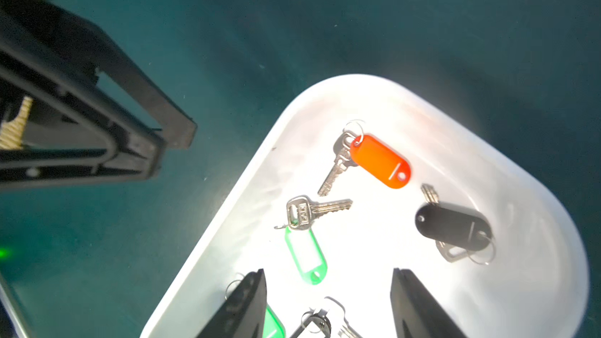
Q: Identify whichever of the green-tagged key at column 306, row 253 and the black-tagged key at column 452, row 225 lies farther from the camera.
A: green-tagged key
Q: Compute the depth of the orange-tagged key at column 382, row 162 in camera coordinates. (in cm) Number only.
A: 17.8
Q: Not the length, the width: how wide is the green-tagged key at column 306, row 253, in cm? Number only.
A: 2.4
